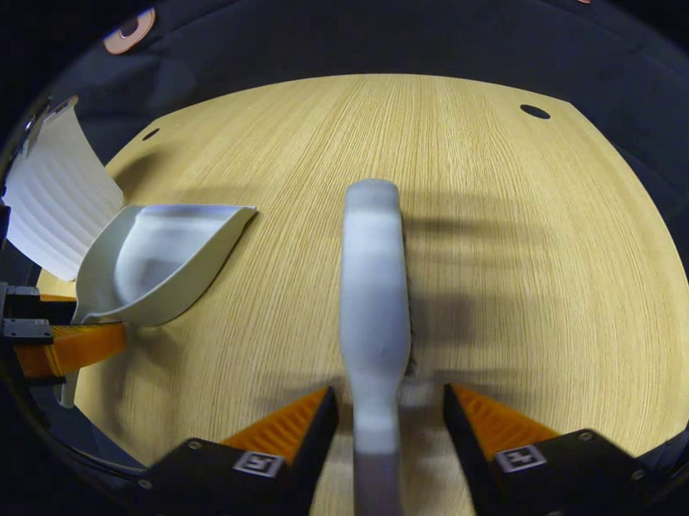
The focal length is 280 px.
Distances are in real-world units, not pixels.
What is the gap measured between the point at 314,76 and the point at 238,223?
1.190ft

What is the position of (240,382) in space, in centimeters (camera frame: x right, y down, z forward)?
(-6.6, 8.3, 14.1)

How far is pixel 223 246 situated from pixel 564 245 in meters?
0.246

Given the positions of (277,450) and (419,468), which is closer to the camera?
(277,450)

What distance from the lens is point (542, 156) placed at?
0.671ft

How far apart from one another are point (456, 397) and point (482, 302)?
0.064 m

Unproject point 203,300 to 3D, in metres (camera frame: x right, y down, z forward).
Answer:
(-0.101, 0.032, 0.173)

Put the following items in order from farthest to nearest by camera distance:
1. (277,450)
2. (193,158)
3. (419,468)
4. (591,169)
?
1. (193,158)
2. (591,169)
3. (419,468)
4. (277,450)

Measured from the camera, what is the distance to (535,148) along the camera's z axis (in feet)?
0.696

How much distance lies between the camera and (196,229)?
0.210 meters

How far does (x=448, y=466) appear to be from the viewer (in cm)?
9.7

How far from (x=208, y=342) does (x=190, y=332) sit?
0.74 inches

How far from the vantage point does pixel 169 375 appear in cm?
14.7

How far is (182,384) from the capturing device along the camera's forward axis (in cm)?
14.3

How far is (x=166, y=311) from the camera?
0.161 m

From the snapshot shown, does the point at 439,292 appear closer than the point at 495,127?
Yes

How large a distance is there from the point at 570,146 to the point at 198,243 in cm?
40.4

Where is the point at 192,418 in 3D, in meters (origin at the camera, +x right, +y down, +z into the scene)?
(-0.106, 0.116, 0.130)

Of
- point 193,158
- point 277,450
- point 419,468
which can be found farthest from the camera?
point 193,158

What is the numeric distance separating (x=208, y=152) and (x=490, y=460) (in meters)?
0.367

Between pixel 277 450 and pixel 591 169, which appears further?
pixel 591 169

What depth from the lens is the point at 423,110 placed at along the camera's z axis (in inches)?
10.31

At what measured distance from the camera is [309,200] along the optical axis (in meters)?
0.201
